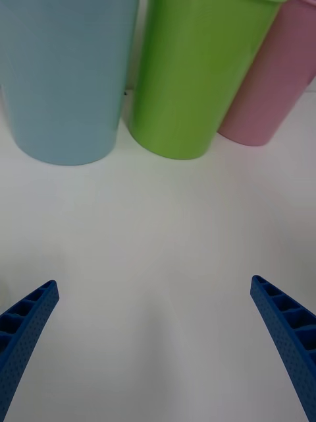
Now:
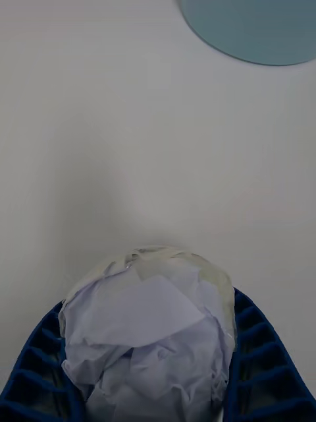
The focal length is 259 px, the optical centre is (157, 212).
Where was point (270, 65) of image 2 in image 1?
[67, 164]
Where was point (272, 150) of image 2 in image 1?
[56, 215]
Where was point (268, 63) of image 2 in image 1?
[64, 164]
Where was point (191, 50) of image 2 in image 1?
[14, 157]
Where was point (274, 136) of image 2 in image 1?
[60, 206]
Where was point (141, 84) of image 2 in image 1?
out of view
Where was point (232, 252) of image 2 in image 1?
[12, 278]
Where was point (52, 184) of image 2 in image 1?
out of view
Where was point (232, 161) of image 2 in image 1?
[27, 223]
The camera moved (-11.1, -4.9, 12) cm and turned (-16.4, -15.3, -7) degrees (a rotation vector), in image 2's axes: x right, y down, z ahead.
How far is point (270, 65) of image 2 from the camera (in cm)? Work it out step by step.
Match in image 1: (67, 164)
Lens distortion: small
Without the rotation = (67, 164) rotated by (16.4, 15.3, 7) degrees = (146, 78)
Disparity in x = 146 - 270 = -124 px
Pixels from centre = 146 - 157 = -11 px
Depth = (focal length × move right - pixels from centre × move ahead) / disparity = (259 × (-11.1) - (-11) × 12) / (-124) = (-2874.9 - (-132)) / (-124) = -2742.9 / (-124) = 22.1 cm
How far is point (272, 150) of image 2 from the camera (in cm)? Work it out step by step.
Match in image 1: (56, 215)
Lens distortion: small
Without the rotation = (56, 215) rotated by (16.4, 15.3, 7) degrees = (132, 133)
Disparity in x = 132 - 272 = -140 px
Pixels from centre = 132 - 157 = -25 px
Depth = (focal length × move right - pixels from centre × move ahead) / disparity = (259 × (-11.1) - (-25) × 12) / (-140) = (-2874.9 - (-300)) / (-140) = -2574.9 / (-140) = 18.4 cm
